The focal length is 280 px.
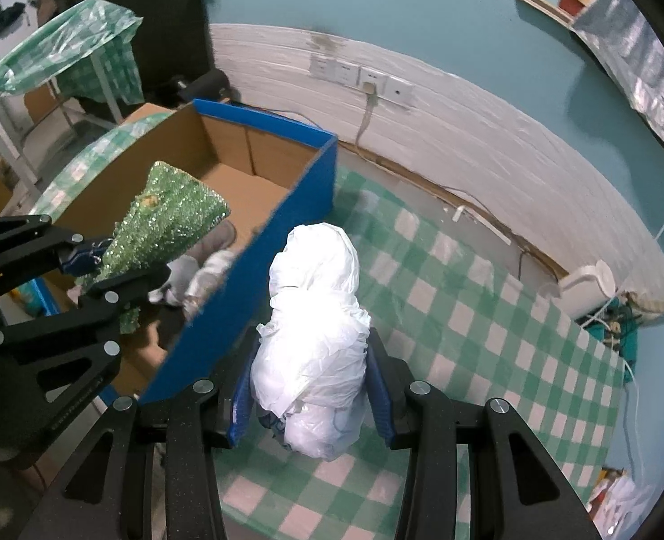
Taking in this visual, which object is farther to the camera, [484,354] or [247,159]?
[247,159]

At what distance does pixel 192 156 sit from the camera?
0.346 meters

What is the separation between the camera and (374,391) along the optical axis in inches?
3.39

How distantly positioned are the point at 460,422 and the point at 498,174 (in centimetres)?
84.7

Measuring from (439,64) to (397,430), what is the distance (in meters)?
0.787

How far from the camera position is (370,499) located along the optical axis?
0.669ft

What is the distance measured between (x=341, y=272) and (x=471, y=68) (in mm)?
729

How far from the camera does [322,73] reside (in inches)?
28.66

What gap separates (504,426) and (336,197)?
330mm

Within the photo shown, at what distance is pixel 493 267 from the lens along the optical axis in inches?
12.52

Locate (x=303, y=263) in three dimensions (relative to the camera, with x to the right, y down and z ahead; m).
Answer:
(-0.010, -0.002, 0.101)

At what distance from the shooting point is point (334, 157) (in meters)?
0.270

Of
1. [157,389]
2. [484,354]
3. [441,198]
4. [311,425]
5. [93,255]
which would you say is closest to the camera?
[311,425]

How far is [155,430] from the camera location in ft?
0.191

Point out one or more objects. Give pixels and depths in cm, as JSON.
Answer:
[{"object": "checked table", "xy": [480, 334], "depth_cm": 29.7}]

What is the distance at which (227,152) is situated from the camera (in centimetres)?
35.1

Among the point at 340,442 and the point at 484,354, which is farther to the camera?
the point at 484,354

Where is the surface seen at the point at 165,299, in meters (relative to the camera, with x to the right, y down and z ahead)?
(-0.143, 0.026, 0.207)
